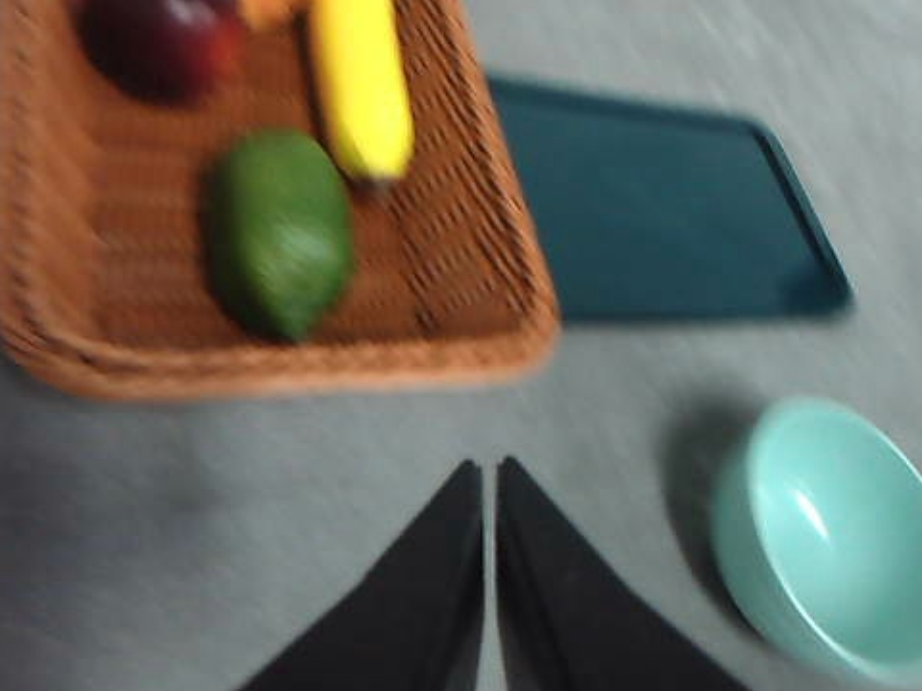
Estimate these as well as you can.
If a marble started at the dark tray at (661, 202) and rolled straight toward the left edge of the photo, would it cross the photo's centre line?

Yes.

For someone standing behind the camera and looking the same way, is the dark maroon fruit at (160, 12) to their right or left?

Left.

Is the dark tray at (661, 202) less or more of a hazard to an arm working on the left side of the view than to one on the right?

Less.

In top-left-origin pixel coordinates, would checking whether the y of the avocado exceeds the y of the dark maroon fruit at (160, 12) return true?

Yes.

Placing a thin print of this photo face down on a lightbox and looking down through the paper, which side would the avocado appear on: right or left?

Right.

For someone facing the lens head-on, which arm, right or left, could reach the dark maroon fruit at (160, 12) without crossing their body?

Right.

